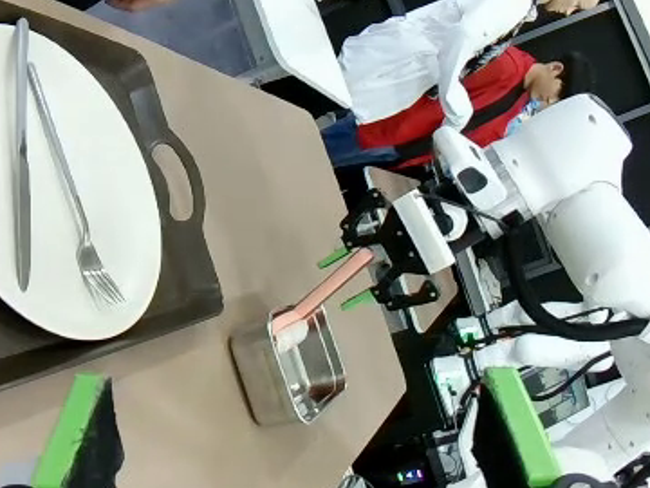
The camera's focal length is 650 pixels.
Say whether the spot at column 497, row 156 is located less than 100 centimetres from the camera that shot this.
Yes
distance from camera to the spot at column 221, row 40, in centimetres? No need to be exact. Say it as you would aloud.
Three hundred three centimetres
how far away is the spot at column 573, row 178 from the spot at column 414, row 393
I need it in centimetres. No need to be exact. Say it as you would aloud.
One hundred fifty-eight centimetres
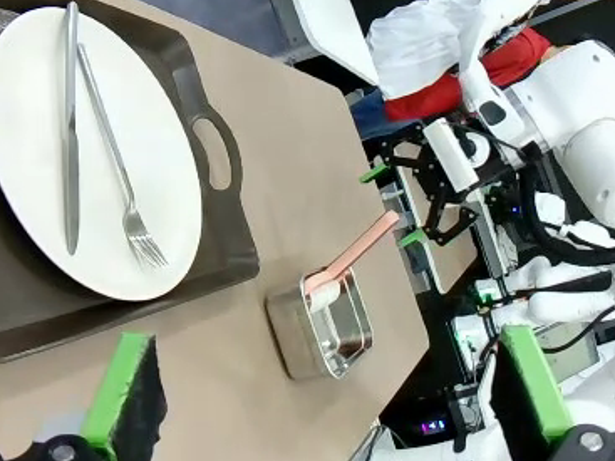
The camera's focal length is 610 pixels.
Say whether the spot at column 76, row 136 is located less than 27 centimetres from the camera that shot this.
No
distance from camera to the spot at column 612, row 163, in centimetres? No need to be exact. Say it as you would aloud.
Sixty centimetres
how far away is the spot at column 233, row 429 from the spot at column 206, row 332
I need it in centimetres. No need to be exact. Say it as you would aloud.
Ten centimetres
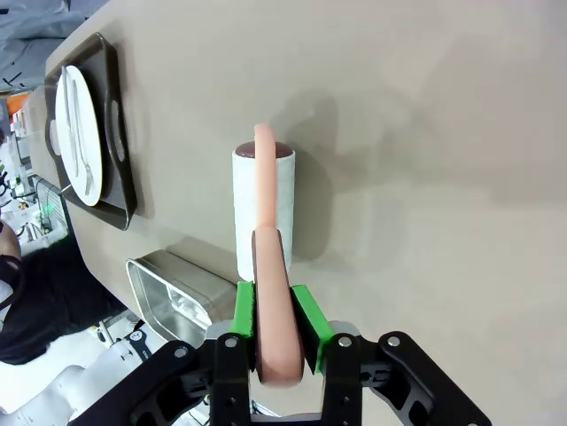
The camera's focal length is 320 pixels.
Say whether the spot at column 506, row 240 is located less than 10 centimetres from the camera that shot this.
No
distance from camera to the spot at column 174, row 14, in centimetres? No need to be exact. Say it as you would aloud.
Twenty-six centimetres
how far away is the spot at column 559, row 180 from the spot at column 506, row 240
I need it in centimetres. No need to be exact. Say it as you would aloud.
Five centimetres
